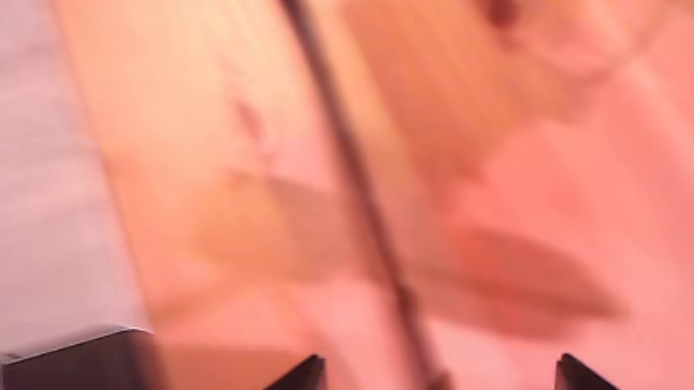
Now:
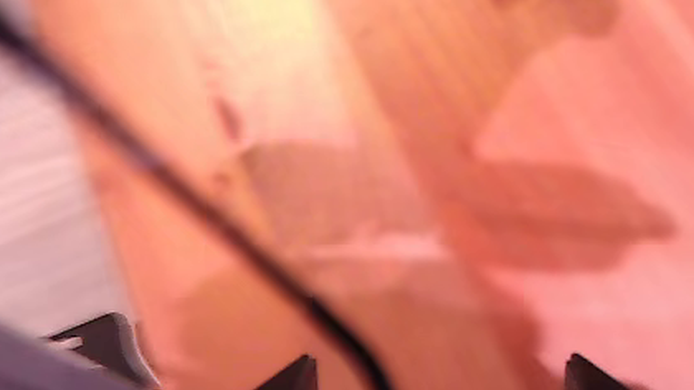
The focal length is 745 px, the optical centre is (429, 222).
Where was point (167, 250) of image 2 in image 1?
[181, 236]
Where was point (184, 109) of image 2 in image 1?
[204, 106]
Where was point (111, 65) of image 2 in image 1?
[130, 55]
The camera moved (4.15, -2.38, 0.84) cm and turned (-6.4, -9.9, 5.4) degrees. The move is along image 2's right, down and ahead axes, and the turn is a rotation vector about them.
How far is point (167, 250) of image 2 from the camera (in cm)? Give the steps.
Same point in image 1: (181, 236)
Lens distortion: small
With the camera's turn undone = (181, 236) rotated by (6.4, 9.9, -5.4) degrees = (315, 170)
Shift in x = 315 - 167 = 148 px
Pixels from centre = 315 - 429 = -114 px
Depth = (focal length × move right - pixels from centre × move ahead) / shift = (745 × 4.15 - (-114) × 0.84) / 148 = (3091.75 - (-95.76)) / 148 = 3187.51 / 148 = 21.5 cm
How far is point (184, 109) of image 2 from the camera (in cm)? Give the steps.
Same point in image 1: (204, 106)
Lens distortion: small
With the camera's turn undone = (204, 106) rotated by (6.4, 9.9, -5.4) degrees = (322, 40)
Shift in x = 322 - 184 = 138 px
Pixels from centre = 322 - 429 = -107 px
Depth = (focal length × move right - pixels from centre × move ahead) / shift = (745 × 4.15 - (-107) × 0.84) / 138 = (3091.75 - (-89.88)) / 138 = 3181.63 / 138 = 23.1 cm
